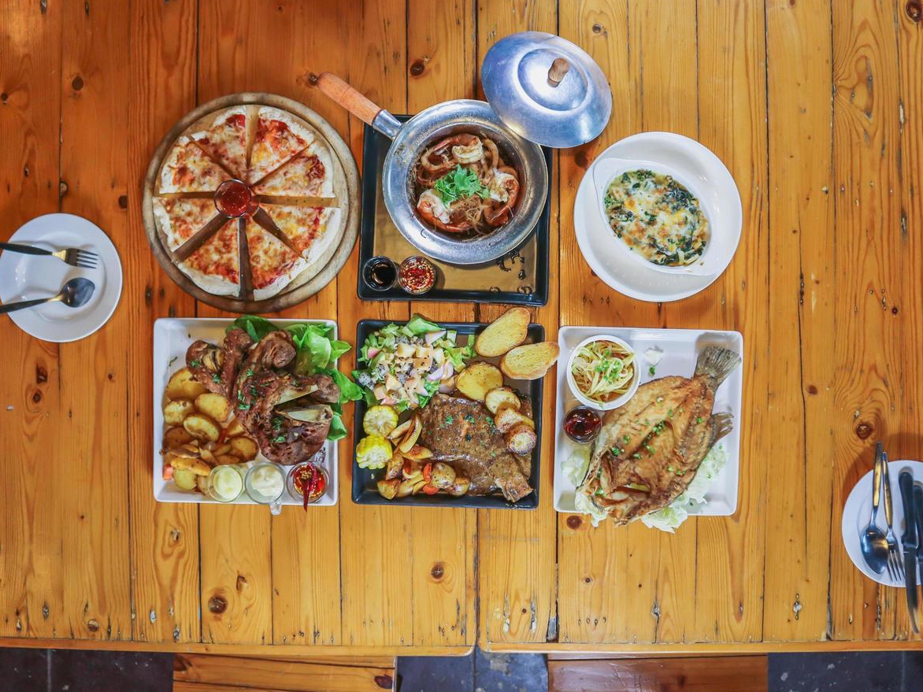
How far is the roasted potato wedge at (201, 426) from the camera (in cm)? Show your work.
Opposite edges: (184, 419), (220, 434)
Actual span: about 14.1 cm
Apparent span = sqrt((220 - 184)^2 + (434 - 419)^2) = 39 px
Focal length: about 650 px
Distance = focal length * actual span / apparent span = 650 * 14.1 / 39 = 235.0 cm
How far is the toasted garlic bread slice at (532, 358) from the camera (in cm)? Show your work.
Opposite edges: (500, 366), (557, 358)
Actual span: about 20.7 cm
Apparent span = sqrt((557 - 500)^2 + (366 - 358)^2) = 58 px
Distance = focal length * actual span / apparent span = 650 * 20.7 / 58 = 232.0 cm
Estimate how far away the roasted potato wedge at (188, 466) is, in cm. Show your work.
Opposite edges: (170, 461), (211, 470)
Actual span: about 14.9 cm
Apparent span = sqrt((211 - 170)^2 + (470 - 461)^2) = 42 px
Distance = focal length * actual span / apparent span = 650 * 14.9 / 42 = 230.6 cm
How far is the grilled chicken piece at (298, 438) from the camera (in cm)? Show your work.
Opposite edges: (256, 434), (328, 434)
Actual span: about 23.8 cm
Apparent span = 328 - 256 = 72 px
Distance = focal length * actual span / apparent span = 650 * 23.8 / 72 = 214.9 cm
